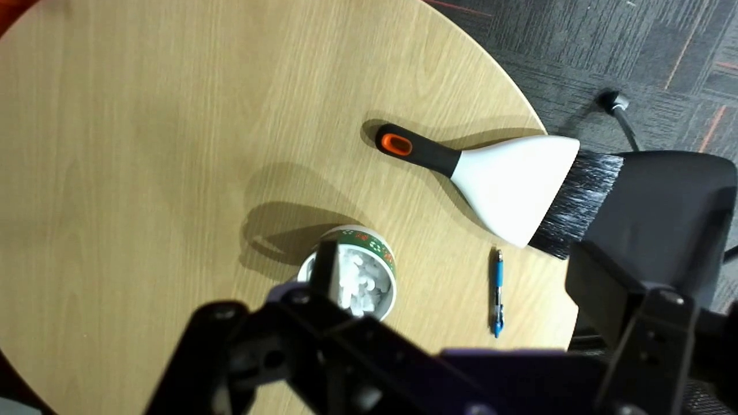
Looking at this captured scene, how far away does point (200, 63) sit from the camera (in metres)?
0.498

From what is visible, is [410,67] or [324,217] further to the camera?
[324,217]

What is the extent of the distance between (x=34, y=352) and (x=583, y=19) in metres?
1.425

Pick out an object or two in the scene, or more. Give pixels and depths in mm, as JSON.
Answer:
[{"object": "blue ballpoint pen", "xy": [499, 292], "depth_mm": 581}]

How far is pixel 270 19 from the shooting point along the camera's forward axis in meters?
0.475

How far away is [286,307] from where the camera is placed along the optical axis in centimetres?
11.1

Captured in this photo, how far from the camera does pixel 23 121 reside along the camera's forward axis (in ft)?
1.756

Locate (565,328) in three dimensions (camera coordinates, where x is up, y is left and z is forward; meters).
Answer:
(-0.170, -0.274, 0.603)

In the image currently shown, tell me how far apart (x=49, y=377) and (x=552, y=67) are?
1.343 metres

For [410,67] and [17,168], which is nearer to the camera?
[410,67]

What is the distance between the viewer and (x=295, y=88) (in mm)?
502

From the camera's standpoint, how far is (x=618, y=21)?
114.7 centimetres

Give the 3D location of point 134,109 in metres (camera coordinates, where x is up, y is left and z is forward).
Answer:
(0.125, 0.297, 0.526)

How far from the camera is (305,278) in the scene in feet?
1.612

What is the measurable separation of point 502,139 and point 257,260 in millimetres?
366

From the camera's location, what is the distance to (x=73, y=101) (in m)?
0.527

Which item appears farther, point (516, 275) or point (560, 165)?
point (516, 275)

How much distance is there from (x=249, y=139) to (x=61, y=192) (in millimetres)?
280
